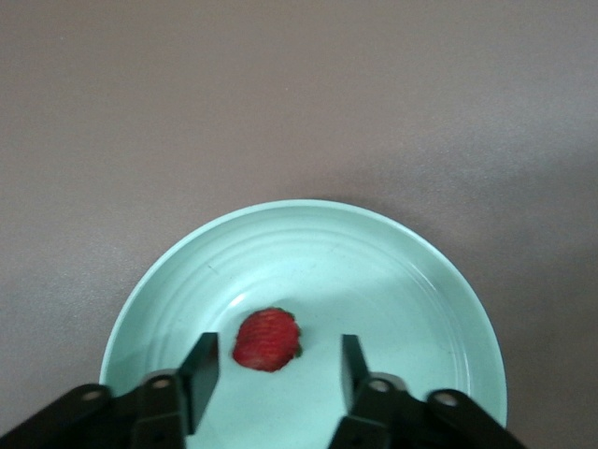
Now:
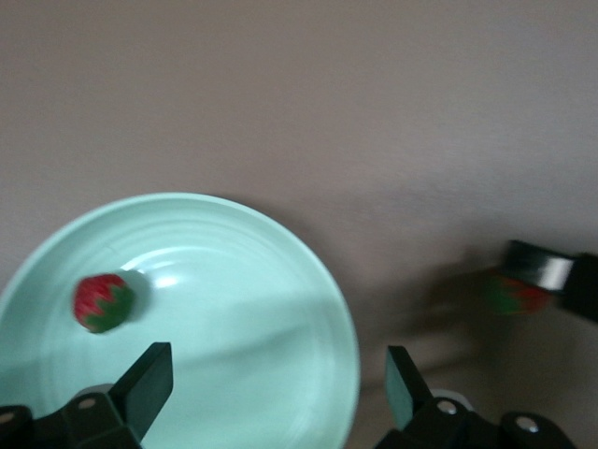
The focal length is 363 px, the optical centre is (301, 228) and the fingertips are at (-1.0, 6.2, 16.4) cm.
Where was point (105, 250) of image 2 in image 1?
[206, 269]
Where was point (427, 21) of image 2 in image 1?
out of view
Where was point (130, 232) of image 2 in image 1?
[230, 248]
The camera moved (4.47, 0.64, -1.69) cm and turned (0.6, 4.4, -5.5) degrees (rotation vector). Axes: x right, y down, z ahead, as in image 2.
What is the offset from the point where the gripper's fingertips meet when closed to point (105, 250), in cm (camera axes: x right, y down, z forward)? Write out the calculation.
Same point in image 1: (206, 269)
Lens distortion: small
Corrected for the turn = (206, 269) rotated by (-0.6, -4.4, 5.5) degrees = (172, 263)
Disparity in x = 172 - 105 = 67 px
Pixels from centre = 172 - 301 = -129 px
Depth = (focal length × move right - pixels from centre × move ahead) / disparity = (363 × 4.47 - (-129) × (-1.69)) / 67 = (1622.61 - 218.01) / 67 = 1404.6 / 67 = 21.0 cm
Right of the camera = (x - centre x) × depth / focal length = (105 - 301) × 21.0 / 363 = -11.3 cm
Down from the camera = (y - centre y) × depth / focal length = (250 - 228) × 21.0 / 363 = 1.3 cm
Offset = (right, down, depth) - fingertips = (-11.3, 1.3, 21.0) - (-1.0, 6.2, 16.4) = (-10.3, -4.9, 4.6) cm
Between the fingers? no
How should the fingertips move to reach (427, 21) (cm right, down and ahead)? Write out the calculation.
Same point in image 1: out of view, so can't triangulate
Depth ≈ 23.8 cm
Right of the camera = (x - centre x) × depth / focal length = (427 - 301) × 23.8 / 363 = 8.3 cm
Down from the camera = (y - centre y) × depth / focal length = (21 - 228) × 23.8 / 363 = -13.6 cm
Offset = (right, down, depth) - fingertips = (8.3, -13.6, 23.8) - (-1.0, 6.2, 16.4) = (9.3, -19.8, 7.4) cm
Between the fingers? no
